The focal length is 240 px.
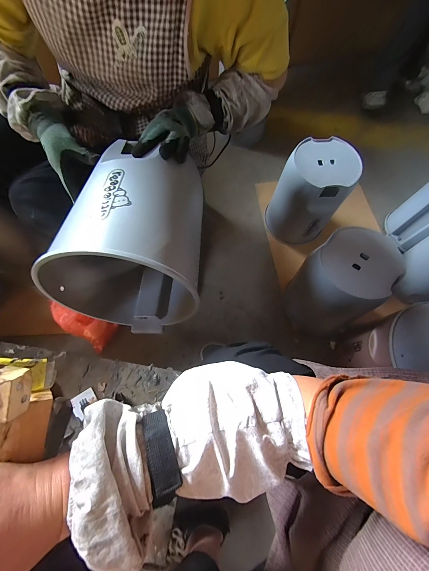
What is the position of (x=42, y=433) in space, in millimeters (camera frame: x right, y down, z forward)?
(-150, 129, 209)

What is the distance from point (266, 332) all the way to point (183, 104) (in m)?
0.74

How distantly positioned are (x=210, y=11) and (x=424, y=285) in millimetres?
974

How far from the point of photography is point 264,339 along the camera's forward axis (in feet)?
2.98

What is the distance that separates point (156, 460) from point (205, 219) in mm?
989

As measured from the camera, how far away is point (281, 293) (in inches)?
37.39

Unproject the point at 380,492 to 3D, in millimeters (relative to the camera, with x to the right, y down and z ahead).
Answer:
(117, 146, 169)

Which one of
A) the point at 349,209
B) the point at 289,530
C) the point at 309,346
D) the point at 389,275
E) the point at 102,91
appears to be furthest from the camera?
the point at 349,209

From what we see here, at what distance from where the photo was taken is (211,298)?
0.95m

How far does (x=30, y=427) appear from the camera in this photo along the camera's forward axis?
20.4 centimetres

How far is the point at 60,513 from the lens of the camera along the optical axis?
0.586 ft

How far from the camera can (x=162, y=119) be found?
0.47 metres

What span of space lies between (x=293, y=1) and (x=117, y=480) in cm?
223.8

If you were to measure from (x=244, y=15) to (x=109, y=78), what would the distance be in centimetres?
26.7

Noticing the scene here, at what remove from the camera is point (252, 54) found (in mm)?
465

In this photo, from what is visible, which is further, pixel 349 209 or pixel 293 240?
pixel 349 209

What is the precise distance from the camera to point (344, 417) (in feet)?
0.66

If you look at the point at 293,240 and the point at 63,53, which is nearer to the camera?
the point at 63,53

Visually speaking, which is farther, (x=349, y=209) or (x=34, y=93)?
(x=349, y=209)

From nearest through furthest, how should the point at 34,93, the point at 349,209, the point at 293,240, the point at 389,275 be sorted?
1. the point at 34,93
2. the point at 389,275
3. the point at 293,240
4. the point at 349,209

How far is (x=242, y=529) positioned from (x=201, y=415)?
0.67m

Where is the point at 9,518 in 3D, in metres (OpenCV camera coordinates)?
(-0.135, 0.153, 0.157)

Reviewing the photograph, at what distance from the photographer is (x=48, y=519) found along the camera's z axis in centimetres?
17.2
